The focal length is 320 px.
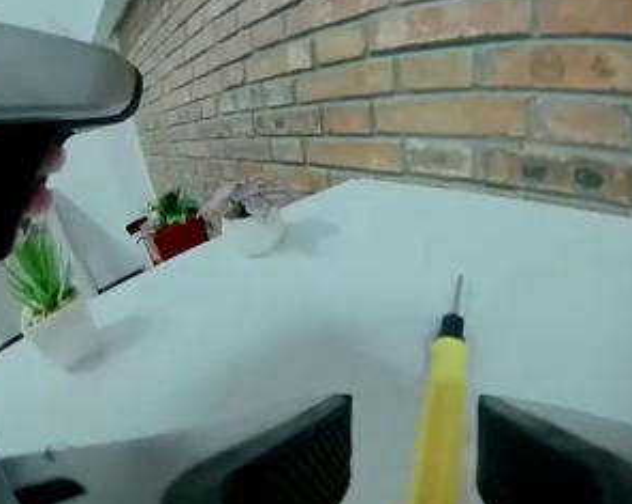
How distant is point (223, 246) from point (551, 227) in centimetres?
34.6

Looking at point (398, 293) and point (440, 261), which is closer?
point (398, 293)

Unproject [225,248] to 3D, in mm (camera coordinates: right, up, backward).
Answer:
(-99, 3, -365)

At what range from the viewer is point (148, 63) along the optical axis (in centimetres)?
117.8

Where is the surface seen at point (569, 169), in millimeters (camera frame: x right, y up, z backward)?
(263, 89, -265)

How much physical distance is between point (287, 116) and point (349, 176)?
185 mm

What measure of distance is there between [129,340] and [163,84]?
45.56 inches

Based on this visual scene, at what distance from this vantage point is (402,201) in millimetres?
388

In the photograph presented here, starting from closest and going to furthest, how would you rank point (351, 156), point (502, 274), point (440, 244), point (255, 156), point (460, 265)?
point (502, 274) → point (460, 265) → point (440, 244) → point (351, 156) → point (255, 156)

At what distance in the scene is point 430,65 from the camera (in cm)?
34.5

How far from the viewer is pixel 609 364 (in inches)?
4.67

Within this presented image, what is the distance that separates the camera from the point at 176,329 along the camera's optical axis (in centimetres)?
24.7

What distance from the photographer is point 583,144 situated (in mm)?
242

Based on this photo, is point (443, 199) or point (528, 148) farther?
point (443, 199)

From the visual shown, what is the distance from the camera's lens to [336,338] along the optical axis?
201 mm

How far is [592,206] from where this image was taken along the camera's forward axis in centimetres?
25.8

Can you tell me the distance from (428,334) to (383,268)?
0.087 m

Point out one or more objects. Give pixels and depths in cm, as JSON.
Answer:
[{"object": "handle", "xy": [440, 404], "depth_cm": 12.7}]
